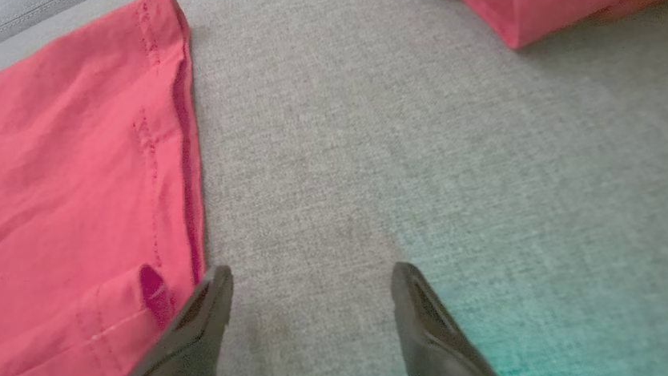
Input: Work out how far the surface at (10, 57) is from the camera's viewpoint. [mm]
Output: 239 mm
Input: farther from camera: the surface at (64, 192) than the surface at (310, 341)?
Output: yes
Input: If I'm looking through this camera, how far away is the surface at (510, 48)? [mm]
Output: 141 mm
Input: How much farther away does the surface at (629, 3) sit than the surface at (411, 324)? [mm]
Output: 50 mm
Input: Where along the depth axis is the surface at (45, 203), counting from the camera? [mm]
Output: 133 mm
